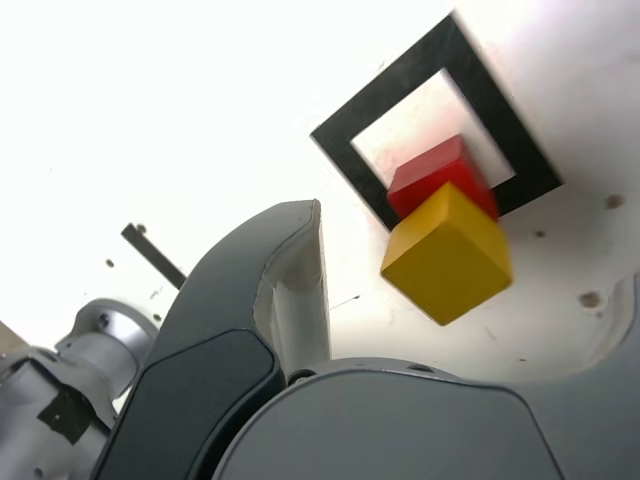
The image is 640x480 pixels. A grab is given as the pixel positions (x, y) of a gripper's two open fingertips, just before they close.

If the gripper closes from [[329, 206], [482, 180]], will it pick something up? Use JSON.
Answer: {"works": false, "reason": "slips"}

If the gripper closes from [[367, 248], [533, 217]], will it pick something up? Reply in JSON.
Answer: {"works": true}

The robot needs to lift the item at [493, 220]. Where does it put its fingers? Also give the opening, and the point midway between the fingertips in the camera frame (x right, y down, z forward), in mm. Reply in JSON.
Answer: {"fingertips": [[366, 232], [535, 240]], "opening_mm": 76, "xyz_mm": [61, -2, 183]}

